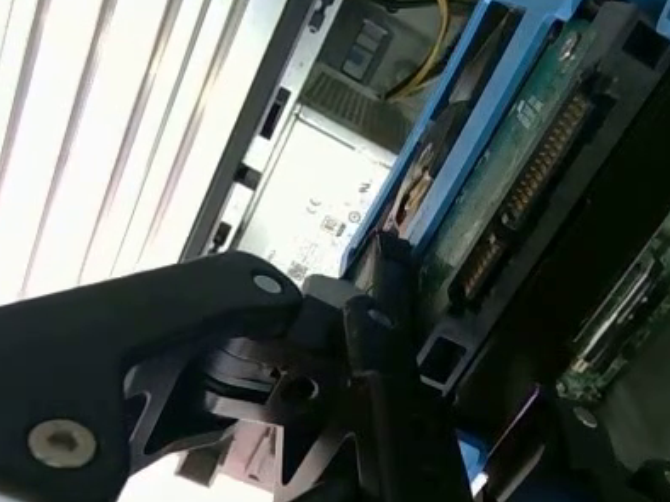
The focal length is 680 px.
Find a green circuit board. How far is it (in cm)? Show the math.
Location: (533, 131)
Endpoints: (424, 319), (593, 31)
Span in the image = √((593 − 424)² + (319 − 31)²) = 334 px
Real span ≈ 6.2 cm
Distance from the camera = focal length × real span / span in the image = 680 × 6.2 / 334 = 12.6 cm
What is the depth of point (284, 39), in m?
0.31
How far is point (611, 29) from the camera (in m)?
0.11
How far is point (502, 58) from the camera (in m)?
0.16
